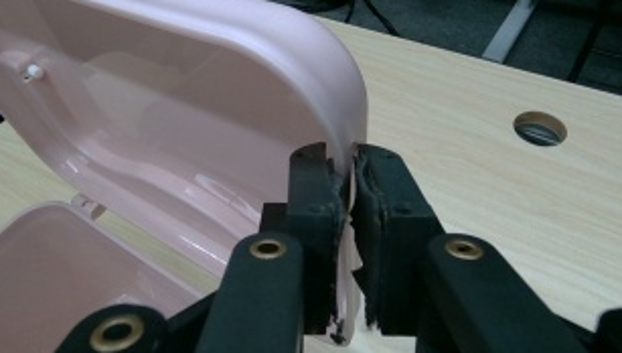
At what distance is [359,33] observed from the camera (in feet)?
1.873

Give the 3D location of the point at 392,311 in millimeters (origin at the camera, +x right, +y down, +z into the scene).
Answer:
(14, 24, 80)

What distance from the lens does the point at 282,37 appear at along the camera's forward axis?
9.4cm

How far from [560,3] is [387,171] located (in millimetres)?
1904

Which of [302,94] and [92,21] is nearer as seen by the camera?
[302,94]

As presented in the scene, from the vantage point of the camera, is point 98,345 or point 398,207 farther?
point 398,207

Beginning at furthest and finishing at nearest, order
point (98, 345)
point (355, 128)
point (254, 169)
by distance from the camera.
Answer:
point (254, 169) > point (355, 128) > point (98, 345)

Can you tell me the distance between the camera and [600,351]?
58 millimetres

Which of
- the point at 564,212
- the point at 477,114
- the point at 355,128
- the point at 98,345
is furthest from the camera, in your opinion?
the point at 477,114

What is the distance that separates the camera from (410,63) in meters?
0.523

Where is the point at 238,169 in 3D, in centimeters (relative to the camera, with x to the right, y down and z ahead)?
(-3.3, -0.3, 20.0)

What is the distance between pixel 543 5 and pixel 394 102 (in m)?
1.499

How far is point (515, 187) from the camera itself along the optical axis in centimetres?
40.3

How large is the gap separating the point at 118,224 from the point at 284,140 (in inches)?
12.14

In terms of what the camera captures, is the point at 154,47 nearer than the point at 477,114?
Yes

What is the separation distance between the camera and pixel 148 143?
226 millimetres

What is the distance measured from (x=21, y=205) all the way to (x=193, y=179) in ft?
1.030

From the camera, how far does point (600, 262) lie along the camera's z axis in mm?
354

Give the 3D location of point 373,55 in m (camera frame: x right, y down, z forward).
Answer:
(0.078, -0.150, 0.540)

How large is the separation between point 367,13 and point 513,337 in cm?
181.3

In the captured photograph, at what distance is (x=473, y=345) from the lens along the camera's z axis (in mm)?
55

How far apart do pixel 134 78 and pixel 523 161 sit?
36.4cm

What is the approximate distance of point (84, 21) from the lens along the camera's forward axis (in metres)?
0.170
